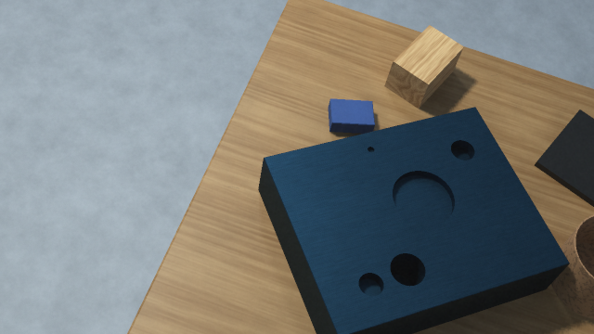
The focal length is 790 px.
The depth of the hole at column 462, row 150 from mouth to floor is 0.013m.
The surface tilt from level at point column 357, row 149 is 0 degrees.
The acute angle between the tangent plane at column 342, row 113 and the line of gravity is 90 degrees.
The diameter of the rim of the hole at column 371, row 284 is 0.020m.
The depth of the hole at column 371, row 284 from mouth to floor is 0.011m.
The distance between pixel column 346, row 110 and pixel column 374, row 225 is 0.151m.
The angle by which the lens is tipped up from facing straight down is 34 degrees.
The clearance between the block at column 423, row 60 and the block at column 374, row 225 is 0.045m.
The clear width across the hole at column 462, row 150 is 0.022m.
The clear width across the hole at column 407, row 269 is 0.029m.
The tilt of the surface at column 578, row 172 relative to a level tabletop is 0 degrees.
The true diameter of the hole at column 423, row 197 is 0.054m.
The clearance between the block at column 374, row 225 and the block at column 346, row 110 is 0.029m.
